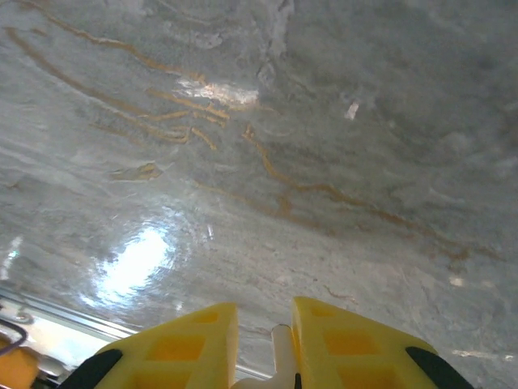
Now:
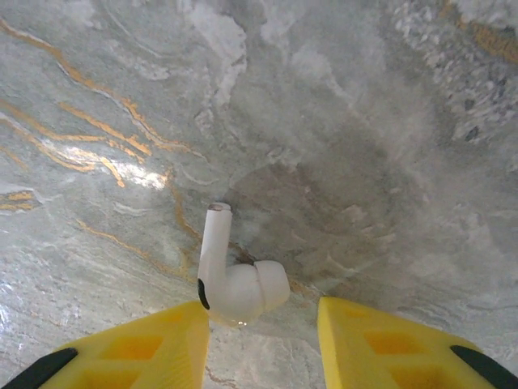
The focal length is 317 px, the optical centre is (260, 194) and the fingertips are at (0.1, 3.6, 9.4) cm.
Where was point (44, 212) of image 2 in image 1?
[167, 177]
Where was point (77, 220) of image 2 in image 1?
[191, 180]
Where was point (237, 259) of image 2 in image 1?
[332, 199]
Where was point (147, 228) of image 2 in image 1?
[245, 180]
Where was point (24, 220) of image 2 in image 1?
[157, 184]
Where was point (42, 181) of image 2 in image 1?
[157, 154]
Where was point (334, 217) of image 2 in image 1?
[431, 148]
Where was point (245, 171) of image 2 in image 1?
[320, 116]
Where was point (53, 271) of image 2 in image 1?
[188, 218]
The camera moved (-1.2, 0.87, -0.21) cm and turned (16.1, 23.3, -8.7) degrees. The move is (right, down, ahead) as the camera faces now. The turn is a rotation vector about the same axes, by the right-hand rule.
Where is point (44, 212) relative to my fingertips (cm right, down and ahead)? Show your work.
Match in image 1: (167, 177)
Lens distortion: small
Without the rotation = (167, 177) rotated by (-16.1, -23.3, 8.7) degrees = (-10, 246)
Parallax in x = -10 - 44 = -54 px
Pixels from centre = -10 - 260 = -270 px
Depth = (focal length * move right - pixels from centre * move ahead) / parallax = (317 * (-1.2) - (-270) * (-0.21)) / (-54) = (-380.4 - 56.7) / (-54) = -437.1 / (-54) = 8.1 cm
Right of the camera = (x - centre x) * depth / focal length = (44 - 260) * 8.1 / 317 = -5.5 cm
Down from the camera = (y - centre y) * depth / focal length = (212 - 194) * 8.1 / 317 = 0.5 cm
From the fingertips = (right, down, depth) - fingertips = (-5.5, 0.5, 8.1) - (0.1, 3.6, 9.4) = (-5.6, -3.1, -1.3) cm
Would closing now pinch that exact spot? no
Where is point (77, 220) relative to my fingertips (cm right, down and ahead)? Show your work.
Match in image 1: (191, 180)
Lens distortion: small
Without the rotation = (191, 180) rotated by (-16.1, -23.3, 8.7) degrees = (25, 254)
Parallax in x = 25 - 77 = -52 px
Pixels from centre = 25 - 260 = -235 px
Depth = (focal length * move right - pixels from centre * move ahead) / parallax = (317 * (-1.2) - (-235) * (-0.21)) / (-52) = (-380.4 - 49.35) / (-52) = -429.75 / (-52) = 8.3 cm
Right of the camera = (x - centre x) * depth / focal length = (77 - 260) * 8.3 / 317 = -4.8 cm
Down from the camera = (y - centre y) * depth / focal length = (220 - 194) * 8.3 / 317 = 0.7 cm
From the fingertips = (right, down, depth) - fingertips = (-4.8, 0.7, 8.3) - (0.1, 3.6, 9.4) = (-4.9, -2.9, -1.1) cm
Would closing now pinch that exact spot? no
